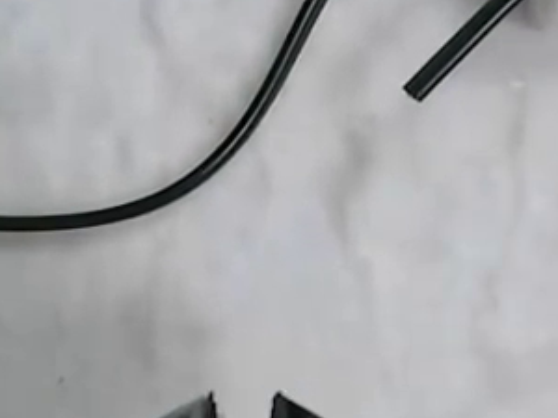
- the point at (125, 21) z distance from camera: 6.4 in
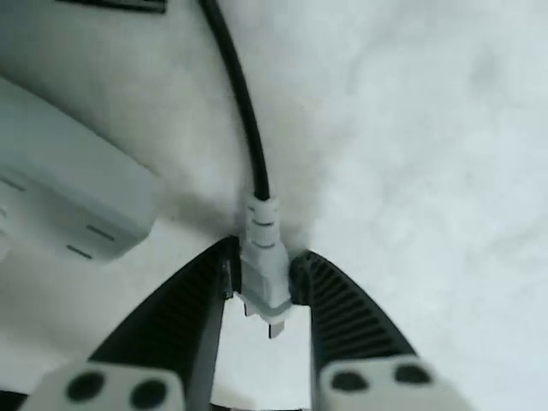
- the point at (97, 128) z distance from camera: 4.2 in
